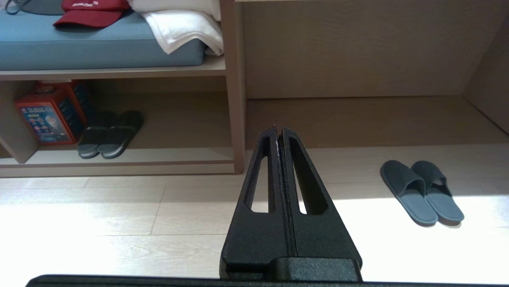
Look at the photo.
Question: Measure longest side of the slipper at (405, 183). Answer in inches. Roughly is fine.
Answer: 10 inches

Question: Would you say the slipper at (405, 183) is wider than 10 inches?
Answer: No

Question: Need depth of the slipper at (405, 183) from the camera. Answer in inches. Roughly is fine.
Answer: 35 inches

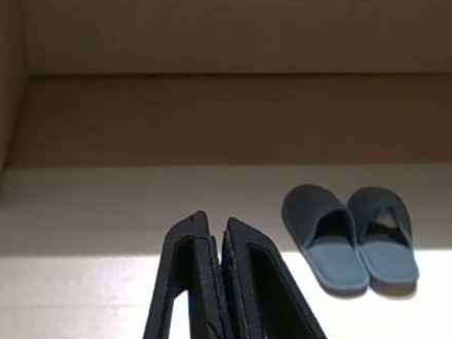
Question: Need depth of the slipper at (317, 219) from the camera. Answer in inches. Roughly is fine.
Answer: 44 inches

